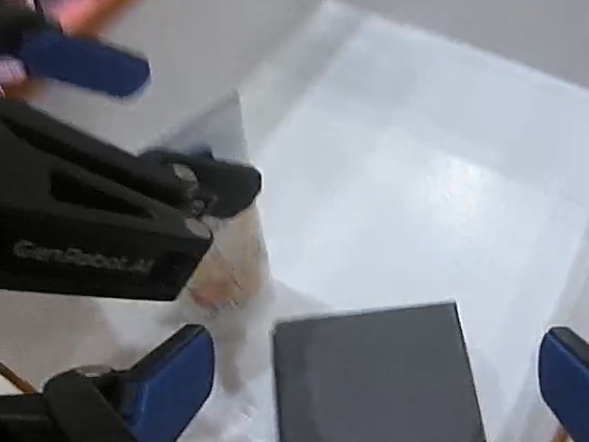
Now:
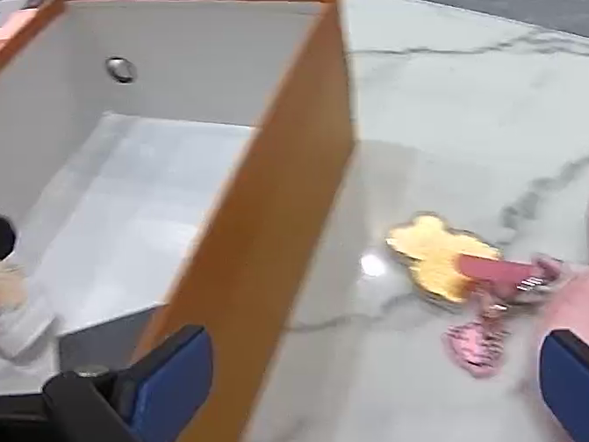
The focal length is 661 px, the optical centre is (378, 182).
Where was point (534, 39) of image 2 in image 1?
out of view
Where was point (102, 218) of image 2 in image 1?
[321, 142]
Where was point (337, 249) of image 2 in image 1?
out of view
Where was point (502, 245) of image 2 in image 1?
out of view
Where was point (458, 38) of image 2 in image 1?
out of view
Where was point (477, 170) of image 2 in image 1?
out of view
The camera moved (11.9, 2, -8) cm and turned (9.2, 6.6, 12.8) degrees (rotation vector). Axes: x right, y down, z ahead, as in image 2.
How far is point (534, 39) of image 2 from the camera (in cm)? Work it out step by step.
In image 1: out of view, so can't triangulate
Depth ≈ 53.0 cm
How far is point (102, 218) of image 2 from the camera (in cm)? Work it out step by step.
In image 1: (321, 142)
Lens distortion: too large to triangulate
Depth ≈ 41.5 cm
